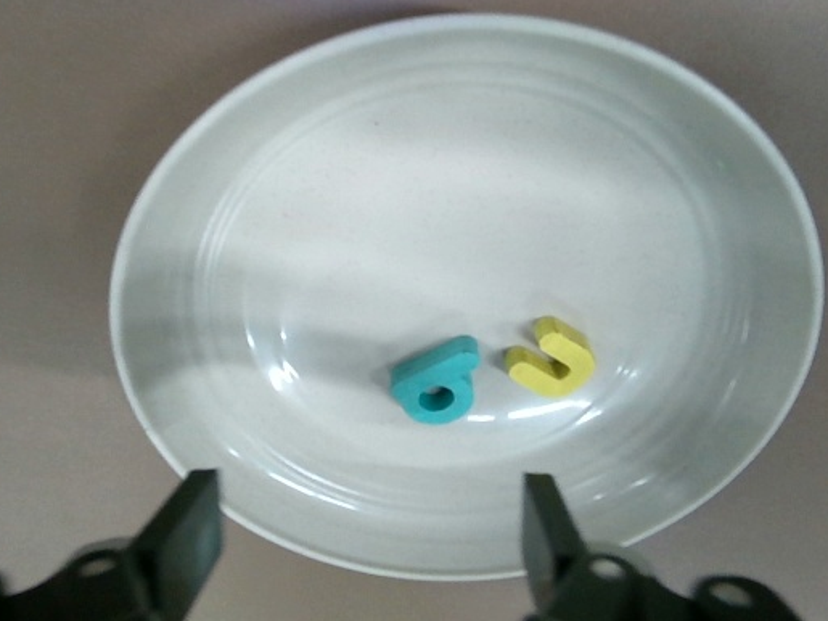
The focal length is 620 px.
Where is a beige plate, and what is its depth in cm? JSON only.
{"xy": [222, 203], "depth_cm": 16.6}
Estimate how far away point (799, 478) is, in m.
0.240
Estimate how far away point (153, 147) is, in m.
0.169
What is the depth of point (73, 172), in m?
0.173
